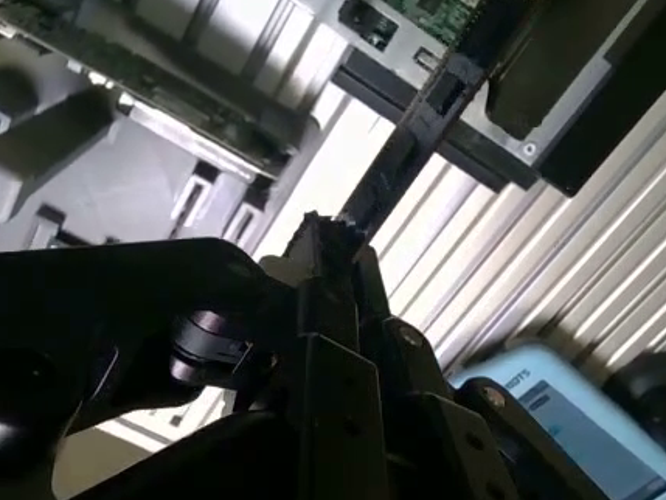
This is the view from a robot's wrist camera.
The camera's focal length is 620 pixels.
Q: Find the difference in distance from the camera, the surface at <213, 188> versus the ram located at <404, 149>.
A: 25.1 cm
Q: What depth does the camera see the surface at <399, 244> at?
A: 42.9 cm
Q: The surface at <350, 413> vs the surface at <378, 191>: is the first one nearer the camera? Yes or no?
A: Yes
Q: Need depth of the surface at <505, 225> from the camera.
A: 42.4 cm
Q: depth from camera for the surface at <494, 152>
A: 24.3 cm
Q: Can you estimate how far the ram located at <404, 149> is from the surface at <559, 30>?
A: 22.1 cm
